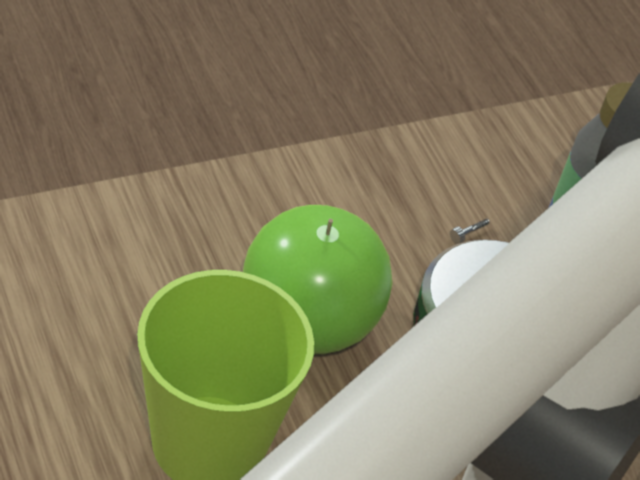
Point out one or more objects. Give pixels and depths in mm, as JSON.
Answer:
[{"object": "cup", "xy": [220, 363], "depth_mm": 764}]

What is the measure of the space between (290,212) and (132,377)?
0.119 metres

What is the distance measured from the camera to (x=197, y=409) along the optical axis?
0.677 meters

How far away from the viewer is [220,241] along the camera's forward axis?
856 mm

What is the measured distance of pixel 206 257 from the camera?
84.7cm

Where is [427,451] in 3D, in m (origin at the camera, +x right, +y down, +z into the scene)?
(0.034, 0.066, 0.473)

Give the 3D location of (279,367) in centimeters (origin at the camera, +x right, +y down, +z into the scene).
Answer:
(-2.0, 6.2, 74.1)

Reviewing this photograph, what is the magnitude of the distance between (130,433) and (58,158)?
1351 mm

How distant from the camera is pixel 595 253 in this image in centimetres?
50.0

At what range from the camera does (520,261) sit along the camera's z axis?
502 millimetres

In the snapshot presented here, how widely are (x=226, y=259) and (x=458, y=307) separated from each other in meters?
0.366

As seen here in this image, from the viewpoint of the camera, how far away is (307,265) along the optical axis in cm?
76.4

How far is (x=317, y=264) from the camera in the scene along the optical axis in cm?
76.4

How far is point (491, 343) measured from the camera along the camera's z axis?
485 mm

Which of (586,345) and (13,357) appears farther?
(13,357)

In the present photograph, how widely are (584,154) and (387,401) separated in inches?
15.02

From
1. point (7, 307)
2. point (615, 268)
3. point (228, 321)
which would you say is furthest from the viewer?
point (7, 307)
